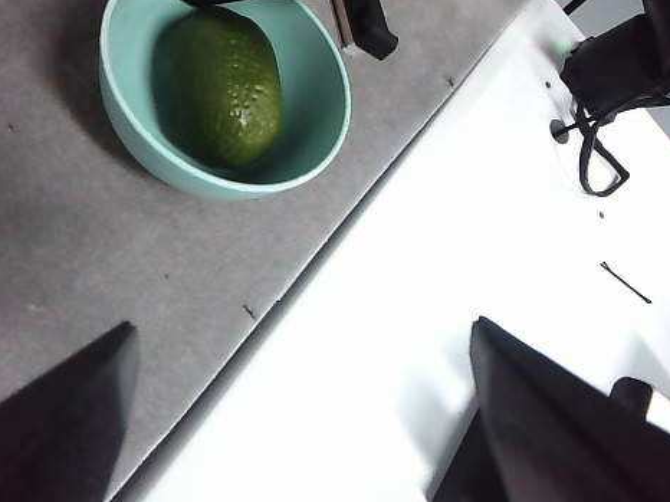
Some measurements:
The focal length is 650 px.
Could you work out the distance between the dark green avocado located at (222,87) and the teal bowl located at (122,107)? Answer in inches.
1.9 inches
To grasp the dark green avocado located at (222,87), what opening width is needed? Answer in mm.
52 millimetres
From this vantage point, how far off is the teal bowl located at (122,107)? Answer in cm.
26.7 centimetres
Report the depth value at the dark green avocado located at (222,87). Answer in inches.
11.6 inches
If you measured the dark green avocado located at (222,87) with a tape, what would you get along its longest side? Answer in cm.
7.8 centimetres
